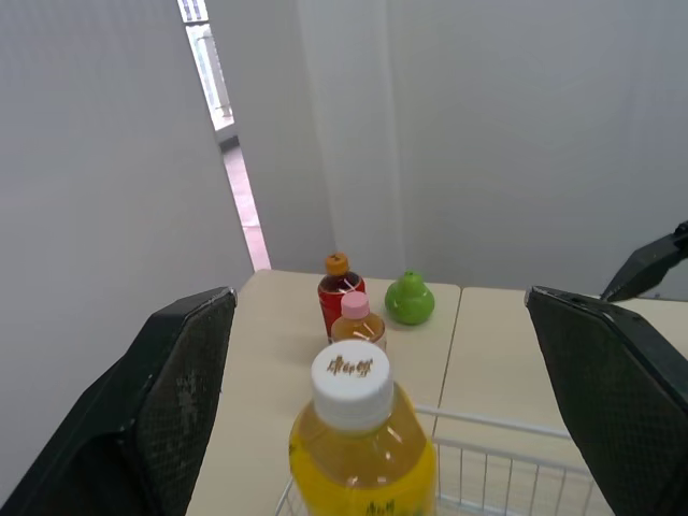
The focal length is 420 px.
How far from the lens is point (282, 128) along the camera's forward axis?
841 mm

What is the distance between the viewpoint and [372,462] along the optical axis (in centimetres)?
16.1

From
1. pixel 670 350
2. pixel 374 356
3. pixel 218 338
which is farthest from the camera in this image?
pixel 374 356

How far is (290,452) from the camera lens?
18.1 centimetres

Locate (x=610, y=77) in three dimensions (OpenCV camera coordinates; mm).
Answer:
(547, -378, 868)

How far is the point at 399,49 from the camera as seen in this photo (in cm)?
99.1

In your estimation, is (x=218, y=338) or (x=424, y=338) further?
(x=424, y=338)

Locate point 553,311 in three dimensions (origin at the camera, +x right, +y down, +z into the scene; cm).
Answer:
(4.4, 1.1, 9.0)

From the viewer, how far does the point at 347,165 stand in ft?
3.052

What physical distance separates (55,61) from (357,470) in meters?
0.637

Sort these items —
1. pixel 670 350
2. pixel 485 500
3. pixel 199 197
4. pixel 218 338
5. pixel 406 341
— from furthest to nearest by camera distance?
pixel 199 197, pixel 406 341, pixel 485 500, pixel 218 338, pixel 670 350

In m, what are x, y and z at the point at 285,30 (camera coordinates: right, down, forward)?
(-0.110, -0.405, 0.740)

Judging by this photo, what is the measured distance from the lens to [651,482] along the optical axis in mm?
63

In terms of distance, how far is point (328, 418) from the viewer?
0.155 m

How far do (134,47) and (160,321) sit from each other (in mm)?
729

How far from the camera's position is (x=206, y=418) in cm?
8.0

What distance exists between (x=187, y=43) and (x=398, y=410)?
781 millimetres

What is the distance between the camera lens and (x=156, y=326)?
73 mm

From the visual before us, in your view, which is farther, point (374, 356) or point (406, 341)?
point (406, 341)

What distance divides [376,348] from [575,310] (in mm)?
96

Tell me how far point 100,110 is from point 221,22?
1.012 ft

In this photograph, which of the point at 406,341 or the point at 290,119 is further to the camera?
the point at 290,119

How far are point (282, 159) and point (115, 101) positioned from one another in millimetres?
333
